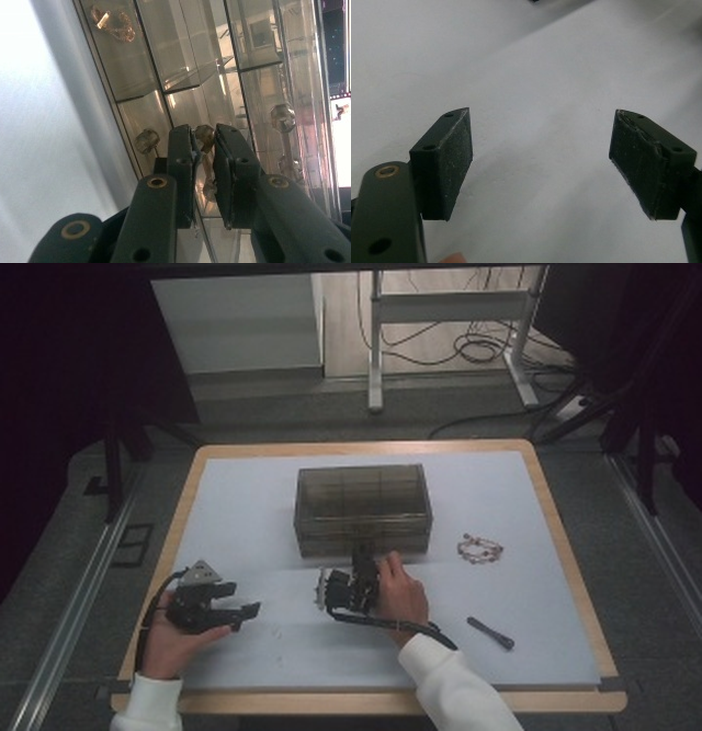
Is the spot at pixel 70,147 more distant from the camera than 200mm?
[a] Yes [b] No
[b]
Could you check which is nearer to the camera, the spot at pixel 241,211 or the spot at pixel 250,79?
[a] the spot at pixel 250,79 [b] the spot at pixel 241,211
[b]
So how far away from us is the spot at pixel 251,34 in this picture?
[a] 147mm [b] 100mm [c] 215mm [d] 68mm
[b]
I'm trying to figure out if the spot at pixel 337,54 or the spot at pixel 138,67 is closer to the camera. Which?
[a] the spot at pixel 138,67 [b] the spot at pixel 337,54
[a]
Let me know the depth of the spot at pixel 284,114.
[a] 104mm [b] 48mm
[a]
